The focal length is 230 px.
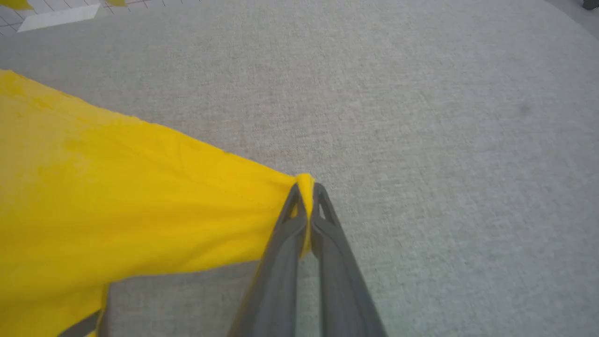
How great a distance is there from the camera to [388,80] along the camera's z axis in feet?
0.556

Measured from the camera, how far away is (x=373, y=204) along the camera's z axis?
12.6cm

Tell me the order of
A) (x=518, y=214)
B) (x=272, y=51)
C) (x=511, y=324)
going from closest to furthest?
(x=511, y=324) → (x=518, y=214) → (x=272, y=51)

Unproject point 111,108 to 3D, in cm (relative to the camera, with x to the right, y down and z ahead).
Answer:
(-12.7, -4.0, 15.3)

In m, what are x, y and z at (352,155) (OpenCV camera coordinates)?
(0.032, -0.007, 0.139)

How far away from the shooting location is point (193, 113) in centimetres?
15.1

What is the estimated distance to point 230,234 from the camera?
0.373 feet

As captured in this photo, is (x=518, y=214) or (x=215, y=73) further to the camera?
(x=215, y=73)

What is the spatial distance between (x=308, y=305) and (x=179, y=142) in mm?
113

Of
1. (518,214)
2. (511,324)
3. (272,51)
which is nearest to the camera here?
(511,324)

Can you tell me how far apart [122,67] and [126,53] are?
0.018 m

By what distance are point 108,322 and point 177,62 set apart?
0.170 meters

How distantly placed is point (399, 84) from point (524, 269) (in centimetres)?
13.3

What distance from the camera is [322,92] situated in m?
0.161

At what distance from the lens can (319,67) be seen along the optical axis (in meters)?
0.173

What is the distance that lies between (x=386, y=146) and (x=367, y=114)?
26mm

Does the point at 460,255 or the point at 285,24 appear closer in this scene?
the point at 460,255

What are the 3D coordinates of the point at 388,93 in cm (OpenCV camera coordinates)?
(6.4, -5.3, 16.3)

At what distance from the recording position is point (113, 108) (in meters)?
0.154

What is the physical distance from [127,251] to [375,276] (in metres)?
0.122

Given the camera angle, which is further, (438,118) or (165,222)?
(438,118)

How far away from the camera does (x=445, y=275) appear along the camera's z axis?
0.369 feet

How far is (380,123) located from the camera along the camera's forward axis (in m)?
0.151
